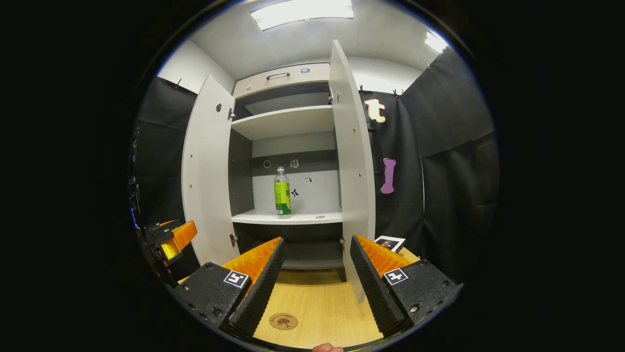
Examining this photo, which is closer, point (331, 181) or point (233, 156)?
point (233, 156)

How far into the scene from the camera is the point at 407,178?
0.959 metres

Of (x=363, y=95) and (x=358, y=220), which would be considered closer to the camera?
(x=358, y=220)

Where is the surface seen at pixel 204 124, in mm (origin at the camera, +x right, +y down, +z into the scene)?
(-386, -255, 360)

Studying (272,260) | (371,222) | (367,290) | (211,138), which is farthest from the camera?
(211,138)

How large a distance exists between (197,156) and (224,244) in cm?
40.2

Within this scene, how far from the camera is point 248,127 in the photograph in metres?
0.601

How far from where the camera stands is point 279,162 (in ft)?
2.647

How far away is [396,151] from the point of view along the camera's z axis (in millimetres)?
968

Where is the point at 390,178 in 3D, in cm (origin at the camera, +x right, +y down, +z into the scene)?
(56.8, -8.0, 97.4)

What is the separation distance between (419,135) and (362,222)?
1.153 metres

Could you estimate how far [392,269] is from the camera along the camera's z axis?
7.7 cm

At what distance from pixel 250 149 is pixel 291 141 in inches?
9.58

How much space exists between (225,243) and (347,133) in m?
0.634

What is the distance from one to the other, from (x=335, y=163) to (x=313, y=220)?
15.63 inches

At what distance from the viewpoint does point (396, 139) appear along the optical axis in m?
0.965

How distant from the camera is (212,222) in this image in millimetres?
436

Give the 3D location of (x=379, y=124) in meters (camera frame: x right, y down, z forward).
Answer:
(0.529, -0.564, 0.976)

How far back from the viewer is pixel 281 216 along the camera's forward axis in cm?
57.2

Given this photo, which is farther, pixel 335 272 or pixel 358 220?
pixel 335 272

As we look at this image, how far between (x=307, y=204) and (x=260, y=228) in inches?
13.01

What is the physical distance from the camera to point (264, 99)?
1.982 ft

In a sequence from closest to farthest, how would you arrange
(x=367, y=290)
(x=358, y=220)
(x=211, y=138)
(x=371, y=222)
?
(x=367, y=290) → (x=371, y=222) → (x=358, y=220) → (x=211, y=138)
